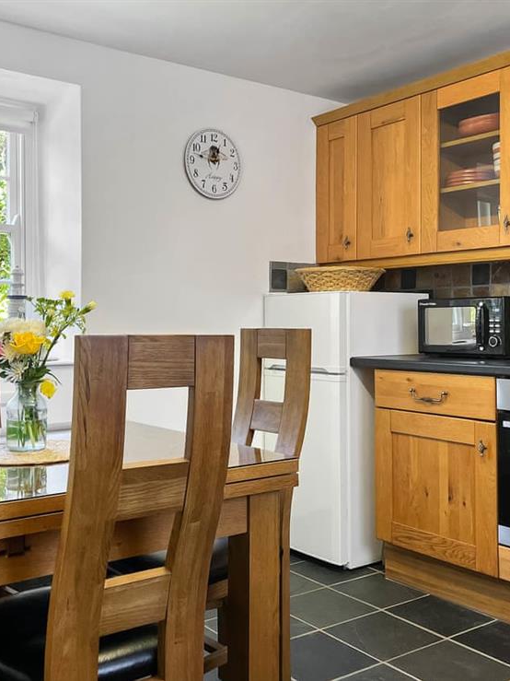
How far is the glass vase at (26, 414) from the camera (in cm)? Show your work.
Endpoints: (27, 386), (26, 452)
Physical size ≈ 17.0 cm
Size in the image = √((27 - 26)² + (452 - 386)²) = 66 px
Focal length ≈ 750 px
Depth = focal length · physical size / size in the image = 750 · 17.0 / 66 = 193.2 cm
